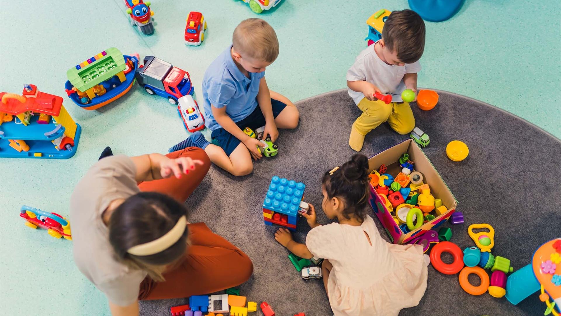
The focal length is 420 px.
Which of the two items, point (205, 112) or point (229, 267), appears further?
point (205, 112)

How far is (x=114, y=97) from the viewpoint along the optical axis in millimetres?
1537

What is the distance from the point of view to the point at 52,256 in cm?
129

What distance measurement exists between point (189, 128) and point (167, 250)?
0.74m

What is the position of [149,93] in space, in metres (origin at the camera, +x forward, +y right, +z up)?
(1.58, -0.49, 0.24)

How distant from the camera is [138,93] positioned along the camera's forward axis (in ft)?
5.21

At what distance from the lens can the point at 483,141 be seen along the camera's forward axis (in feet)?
4.76

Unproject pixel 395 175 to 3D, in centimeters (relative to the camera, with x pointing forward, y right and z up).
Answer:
(140, 38, -6)

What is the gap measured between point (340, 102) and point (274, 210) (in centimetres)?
55

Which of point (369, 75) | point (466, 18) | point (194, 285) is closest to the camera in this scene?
point (194, 285)

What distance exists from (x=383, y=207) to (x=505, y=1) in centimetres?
120

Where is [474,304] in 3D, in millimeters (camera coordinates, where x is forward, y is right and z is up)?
(1201, 554, -417)

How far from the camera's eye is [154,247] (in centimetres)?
76

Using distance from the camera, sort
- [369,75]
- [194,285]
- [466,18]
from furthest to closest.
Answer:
[466,18], [369,75], [194,285]

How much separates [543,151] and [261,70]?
3.30 ft

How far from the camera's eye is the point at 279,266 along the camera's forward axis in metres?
1.26

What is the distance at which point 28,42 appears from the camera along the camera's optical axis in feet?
5.61

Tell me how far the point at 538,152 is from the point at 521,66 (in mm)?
397

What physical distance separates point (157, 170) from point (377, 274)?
611mm

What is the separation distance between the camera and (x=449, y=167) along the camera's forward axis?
141cm

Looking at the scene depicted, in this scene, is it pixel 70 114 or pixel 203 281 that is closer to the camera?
pixel 203 281

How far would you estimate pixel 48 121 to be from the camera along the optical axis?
1394mm

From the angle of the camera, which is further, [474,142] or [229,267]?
[474,142]
